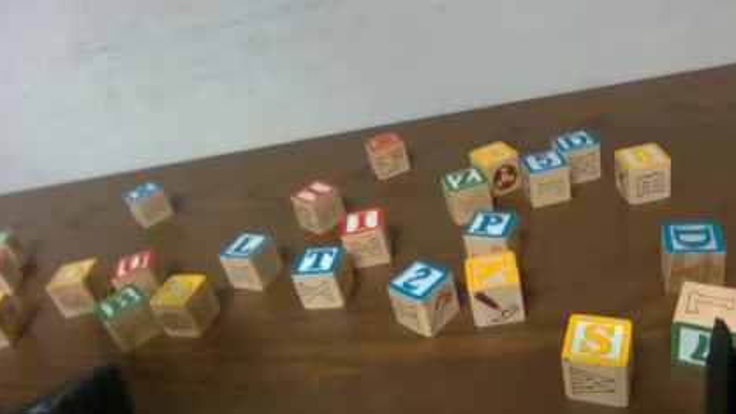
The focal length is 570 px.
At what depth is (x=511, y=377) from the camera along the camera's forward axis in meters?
0.299

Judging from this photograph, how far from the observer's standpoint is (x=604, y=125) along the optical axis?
0.503m

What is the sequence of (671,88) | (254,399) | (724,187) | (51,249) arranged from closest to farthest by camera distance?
(254,399)
(724,187)
(671,88)
(51,249)

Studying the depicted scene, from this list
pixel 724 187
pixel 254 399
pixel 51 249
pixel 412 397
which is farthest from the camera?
pixel 51 249

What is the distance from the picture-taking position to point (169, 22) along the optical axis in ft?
1.976

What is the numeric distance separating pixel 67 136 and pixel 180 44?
193mm

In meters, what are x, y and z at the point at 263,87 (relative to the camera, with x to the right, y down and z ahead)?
(-0.112, -0.129, 0.627)

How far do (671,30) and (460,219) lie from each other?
314mm

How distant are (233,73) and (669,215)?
0.454 metres

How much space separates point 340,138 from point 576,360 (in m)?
0.418

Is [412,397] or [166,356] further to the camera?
[166,356]

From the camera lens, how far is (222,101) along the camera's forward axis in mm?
642

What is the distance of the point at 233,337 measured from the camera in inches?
15.29

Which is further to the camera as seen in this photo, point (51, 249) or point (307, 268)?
point (51, 249)

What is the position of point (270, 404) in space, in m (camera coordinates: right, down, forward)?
(-0.055, 0.112, 0.331)

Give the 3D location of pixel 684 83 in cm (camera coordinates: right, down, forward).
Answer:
(31.0, -12.1, 53.5)

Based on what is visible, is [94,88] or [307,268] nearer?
[307,268]

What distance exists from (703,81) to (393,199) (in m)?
0.327

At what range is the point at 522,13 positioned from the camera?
0.551 m

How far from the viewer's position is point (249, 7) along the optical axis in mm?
583

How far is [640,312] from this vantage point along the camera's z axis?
0.310 metres

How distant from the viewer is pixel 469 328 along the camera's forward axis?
1.107 ft

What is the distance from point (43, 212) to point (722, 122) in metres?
0.698
